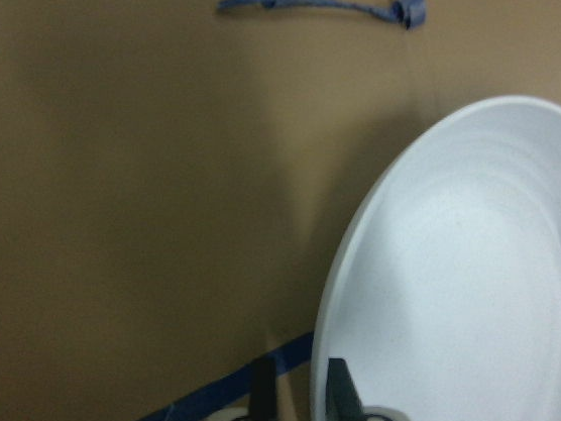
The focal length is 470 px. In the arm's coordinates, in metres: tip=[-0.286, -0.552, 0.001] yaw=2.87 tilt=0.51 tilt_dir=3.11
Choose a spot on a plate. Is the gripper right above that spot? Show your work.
Plate: at (462, 278)
Where the gripper would land: (288, 381)
Offset right in the image ≈ 0.086 m
Offset up in the image ≈ 0.031 m
Image right, in the arm's axes = (cos(yaw), sin(yaw)) = (cos(2.87), sin(2.87)) = (-0.963, 0.268)
Image up, in the arm's axes = (-sin(yaw), cos(yaw)) = (-0.268, -0.963)
Move = offset right × image right + offset up × image up = 0.086 × (-0.963, 0.268) + 0.031 × (-0.268, -0.963) = (-0.091, -0.007) m
Target = tip + move = (-0.286, -0.552) + (-0.091, -0.007) = (-0.377, -0.559) m
Distance to move = √((-0.091)² + (-0.007)²) = 0.091 m
Lined up (within 0.02 m)? 0.091 ≥ 0.02, so no
